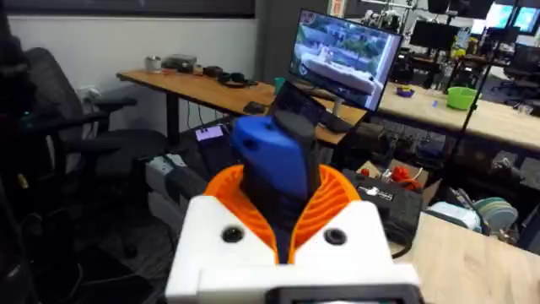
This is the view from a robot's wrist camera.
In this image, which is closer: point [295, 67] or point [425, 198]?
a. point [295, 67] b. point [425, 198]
b.
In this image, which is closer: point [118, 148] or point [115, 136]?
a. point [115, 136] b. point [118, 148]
b.
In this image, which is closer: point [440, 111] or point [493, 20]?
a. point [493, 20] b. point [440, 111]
b.
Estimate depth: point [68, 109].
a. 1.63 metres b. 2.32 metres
a.
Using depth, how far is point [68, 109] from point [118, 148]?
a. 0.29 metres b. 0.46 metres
b.
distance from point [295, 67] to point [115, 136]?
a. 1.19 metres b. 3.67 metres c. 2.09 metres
a.
